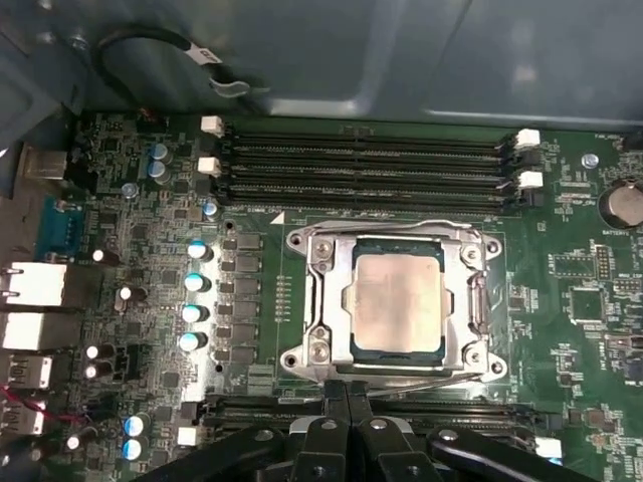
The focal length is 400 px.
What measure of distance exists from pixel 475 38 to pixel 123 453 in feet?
0.703

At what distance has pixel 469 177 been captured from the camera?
19.5 cm

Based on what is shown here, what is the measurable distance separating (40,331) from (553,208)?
0.234 meters

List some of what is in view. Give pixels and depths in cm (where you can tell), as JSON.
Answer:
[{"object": "thin wire lever", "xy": [402, 226]}, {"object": "cpu cover", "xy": [472, 306], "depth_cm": 18.1}]

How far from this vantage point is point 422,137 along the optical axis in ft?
0.651

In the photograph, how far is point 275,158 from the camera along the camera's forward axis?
0.194m

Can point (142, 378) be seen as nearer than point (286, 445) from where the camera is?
No

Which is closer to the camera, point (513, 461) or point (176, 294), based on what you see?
point (513, 461)

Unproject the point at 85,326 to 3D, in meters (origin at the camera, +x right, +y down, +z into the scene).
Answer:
(-0.107, 0.037, 0.181)

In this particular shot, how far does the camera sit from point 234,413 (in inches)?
6.78

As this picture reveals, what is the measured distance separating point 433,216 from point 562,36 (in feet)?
0.281

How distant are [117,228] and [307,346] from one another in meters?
0.106

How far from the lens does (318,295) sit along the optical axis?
181 mm

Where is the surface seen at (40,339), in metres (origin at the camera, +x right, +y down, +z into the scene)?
(-0.109, 0.037, 0.154)

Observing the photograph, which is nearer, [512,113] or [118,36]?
[118,36]

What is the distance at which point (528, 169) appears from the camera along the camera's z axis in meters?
0.182

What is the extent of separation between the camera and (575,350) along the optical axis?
18.4 centimetres

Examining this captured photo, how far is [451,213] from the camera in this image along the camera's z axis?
0.193 m
